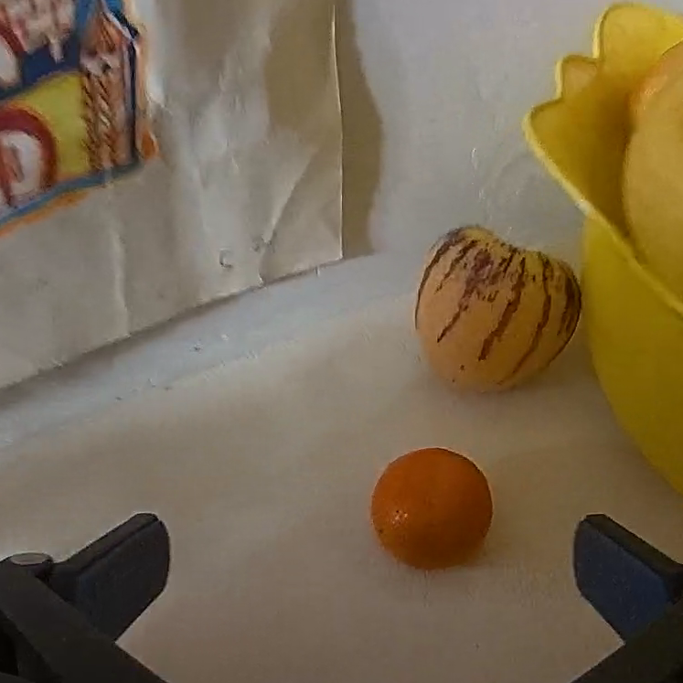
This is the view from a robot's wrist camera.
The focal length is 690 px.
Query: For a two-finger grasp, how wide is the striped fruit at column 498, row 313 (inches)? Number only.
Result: 1.9
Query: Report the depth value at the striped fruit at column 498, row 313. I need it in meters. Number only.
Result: 0.201
